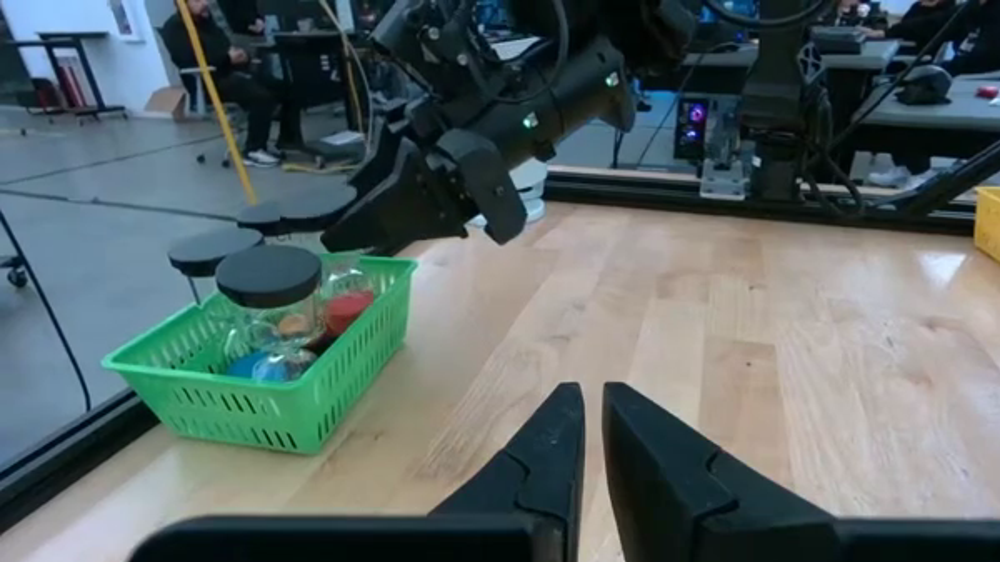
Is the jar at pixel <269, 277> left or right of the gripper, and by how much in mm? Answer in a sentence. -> Laterally, the jar at pixel <269, 277> lies away from the gripper tips by 134 millimeters left.
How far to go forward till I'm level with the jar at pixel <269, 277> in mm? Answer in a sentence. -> Along the gripper's pointing direction, the jar at pixel <269, 277> lies ahead of the fingertips by 140 millimeters.
